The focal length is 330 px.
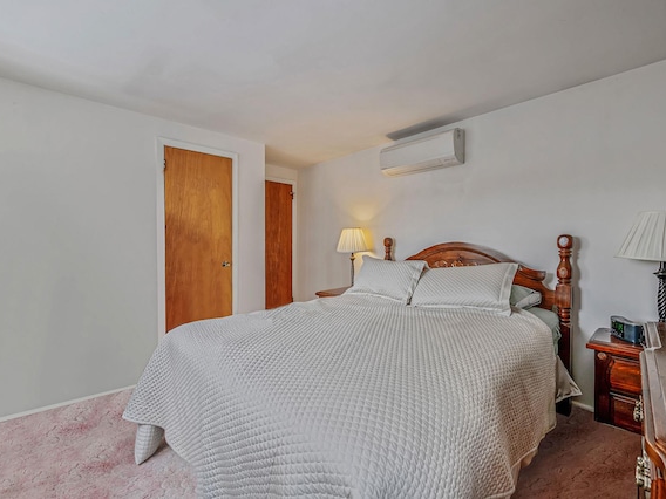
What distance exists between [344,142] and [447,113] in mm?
1140

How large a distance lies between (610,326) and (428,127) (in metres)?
2.09

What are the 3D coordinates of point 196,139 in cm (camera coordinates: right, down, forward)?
(-129, -104, 311)

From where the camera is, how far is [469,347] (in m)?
1.45

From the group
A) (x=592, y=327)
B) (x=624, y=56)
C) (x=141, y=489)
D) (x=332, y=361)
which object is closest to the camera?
(x=332, y=361)

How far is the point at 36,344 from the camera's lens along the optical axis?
2339 mm

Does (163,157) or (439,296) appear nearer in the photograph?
(439,296)

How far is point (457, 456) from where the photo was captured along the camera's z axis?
873 mm

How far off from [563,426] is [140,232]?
3.41 m

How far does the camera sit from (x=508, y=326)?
1.81 m

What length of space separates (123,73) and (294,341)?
202 cm

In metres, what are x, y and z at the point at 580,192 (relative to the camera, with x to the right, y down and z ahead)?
(1.72, -0.39, 2.21)

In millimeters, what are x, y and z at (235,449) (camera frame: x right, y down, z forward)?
(-316, 649, 1066)

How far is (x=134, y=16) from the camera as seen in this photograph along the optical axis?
5.17ft

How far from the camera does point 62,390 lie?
2436 mm

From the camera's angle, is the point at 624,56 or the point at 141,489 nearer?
the point at 141,489

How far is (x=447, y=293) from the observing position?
2332 mm

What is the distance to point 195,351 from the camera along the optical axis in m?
1.53

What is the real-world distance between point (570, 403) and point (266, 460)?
2188mm

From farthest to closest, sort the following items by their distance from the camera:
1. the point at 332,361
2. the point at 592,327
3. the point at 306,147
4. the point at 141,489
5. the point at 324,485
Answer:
the point at 306,147 → the point at 592,327 → the point at 141,489 → the point at 332,361 → the point at 324,485

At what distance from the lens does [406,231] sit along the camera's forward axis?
3321 mm

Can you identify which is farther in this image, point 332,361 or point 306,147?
point 306,147

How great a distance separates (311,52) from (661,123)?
2134mm
